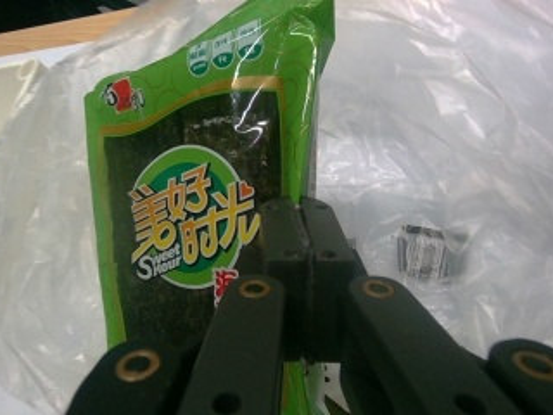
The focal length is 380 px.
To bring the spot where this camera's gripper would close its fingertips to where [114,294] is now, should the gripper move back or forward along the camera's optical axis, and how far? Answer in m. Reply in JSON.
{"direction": "forward", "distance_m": 0.049}

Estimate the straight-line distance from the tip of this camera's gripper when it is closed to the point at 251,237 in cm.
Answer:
1.9

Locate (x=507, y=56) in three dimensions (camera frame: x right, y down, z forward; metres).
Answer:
(0.113, -0.075, 0.188)

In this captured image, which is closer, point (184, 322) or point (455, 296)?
point (184, 322)

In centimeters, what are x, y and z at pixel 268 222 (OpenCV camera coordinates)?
(-0.2, 0.4, 9.5)

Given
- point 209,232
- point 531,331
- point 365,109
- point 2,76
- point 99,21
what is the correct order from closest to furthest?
point 209,232, point 531,331, point 365,109, point 2,76, point 99,21

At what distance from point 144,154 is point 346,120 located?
0.135 meters

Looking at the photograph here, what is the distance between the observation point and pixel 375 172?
0.219 m

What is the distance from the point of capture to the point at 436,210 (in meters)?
0.197

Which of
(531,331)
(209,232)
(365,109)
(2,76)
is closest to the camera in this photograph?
(209,232)

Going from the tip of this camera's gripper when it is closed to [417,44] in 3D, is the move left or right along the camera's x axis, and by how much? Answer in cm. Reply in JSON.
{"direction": "right", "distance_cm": 5.7}

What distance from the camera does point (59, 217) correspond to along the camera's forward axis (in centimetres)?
20.2

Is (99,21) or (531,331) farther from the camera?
(99,21)

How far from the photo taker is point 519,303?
17.3 cm

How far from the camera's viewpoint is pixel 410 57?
0.556 ft

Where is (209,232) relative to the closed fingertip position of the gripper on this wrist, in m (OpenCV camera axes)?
(-0.028, 0.003, 0.022)

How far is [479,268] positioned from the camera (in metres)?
0.181

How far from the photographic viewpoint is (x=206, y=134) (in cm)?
13.4

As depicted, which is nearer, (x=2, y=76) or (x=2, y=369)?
(x=2, y=369)

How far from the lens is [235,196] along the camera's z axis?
13.0 cm

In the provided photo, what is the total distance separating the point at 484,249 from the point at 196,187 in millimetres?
139

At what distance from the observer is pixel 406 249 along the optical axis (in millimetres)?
197

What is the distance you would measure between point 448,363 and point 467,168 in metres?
0.164

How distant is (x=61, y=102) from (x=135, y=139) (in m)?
0.071

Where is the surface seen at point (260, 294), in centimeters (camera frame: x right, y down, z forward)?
(-0.3, 1.6, 7.1)

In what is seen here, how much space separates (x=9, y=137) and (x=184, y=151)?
0.371ft

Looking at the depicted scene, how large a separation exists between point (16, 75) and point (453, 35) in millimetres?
289
